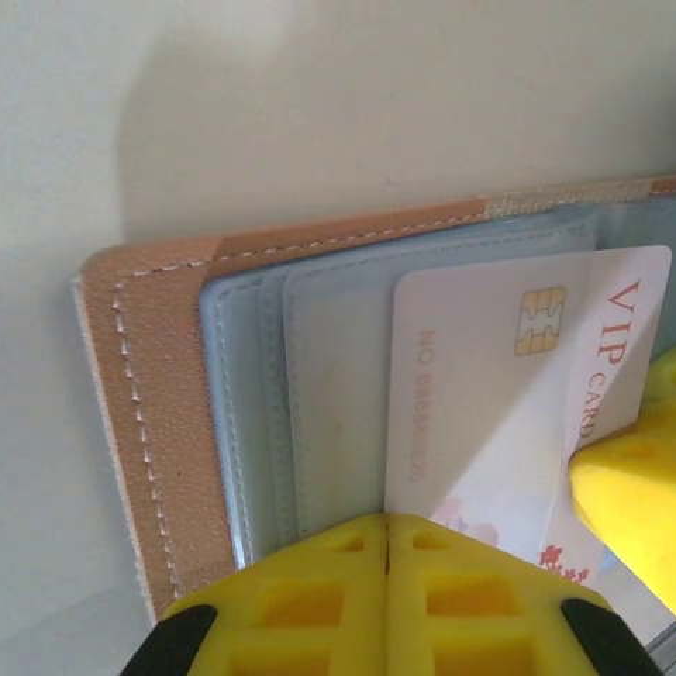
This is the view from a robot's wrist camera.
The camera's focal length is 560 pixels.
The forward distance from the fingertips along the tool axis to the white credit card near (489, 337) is 0.01 m.
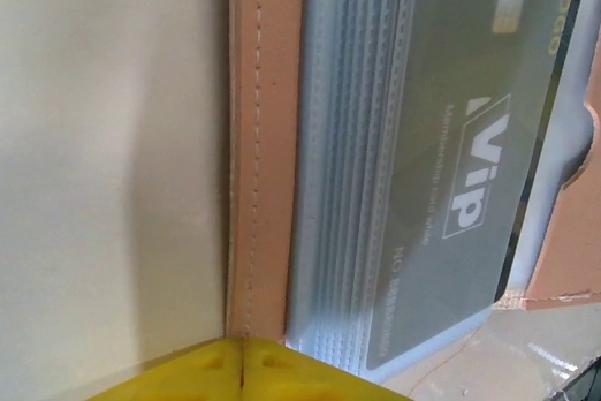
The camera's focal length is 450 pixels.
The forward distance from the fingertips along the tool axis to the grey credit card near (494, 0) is 0.02 m.
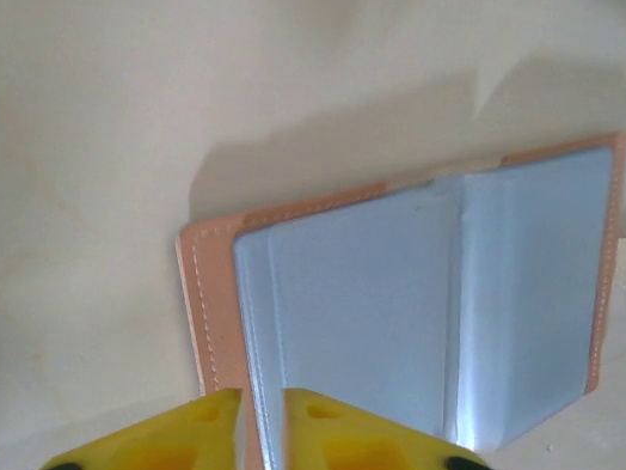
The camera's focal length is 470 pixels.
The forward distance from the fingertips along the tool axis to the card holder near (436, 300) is 0.05 m.
